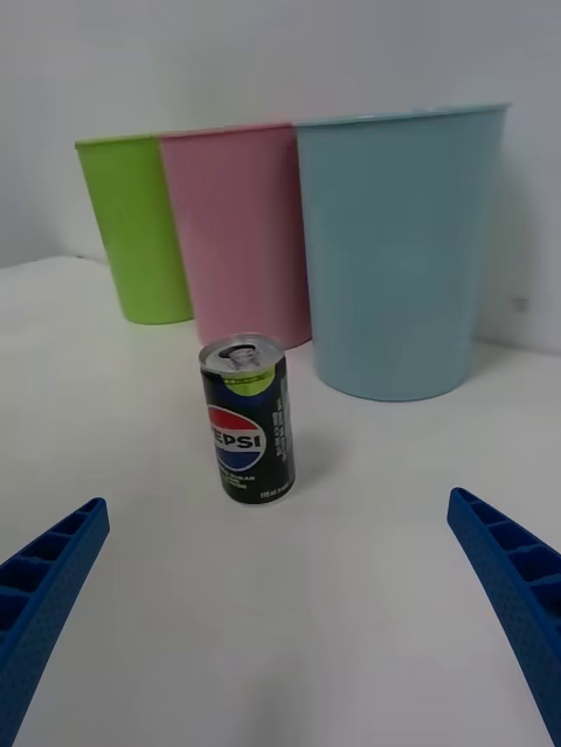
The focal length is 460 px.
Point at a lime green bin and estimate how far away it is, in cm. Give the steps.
Location: (127, 190)
Edges: (115, 139), (156, 323)
Span in pixels = √((156 − 115)² + (323 − 139)²) = 189 px
Actual span ≈ 22.0 cm
Depth = focal length × actual span ÷ span in pixels = 460 × 22.0 ÷ 189 = 53.5 cm
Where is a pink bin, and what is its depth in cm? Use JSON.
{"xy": [239, 211], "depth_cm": 43.0}
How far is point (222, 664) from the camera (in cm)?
21.9
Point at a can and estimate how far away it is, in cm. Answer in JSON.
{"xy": [246, 390], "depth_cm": 26.3}
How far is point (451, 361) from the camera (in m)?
0.395
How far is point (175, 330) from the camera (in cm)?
58.7
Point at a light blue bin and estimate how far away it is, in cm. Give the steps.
Location: (396, 231)
Edges: (401, 115), (423, 397)
Span in pixels = √((423 − 401)² + (397 − 115)²) = 283 px
Actual span ≈ 22.1 cm
Depth = focal length × actual span ÷ span in pixels = 460 × 22.1 ÷ 283 = 35.9 cm
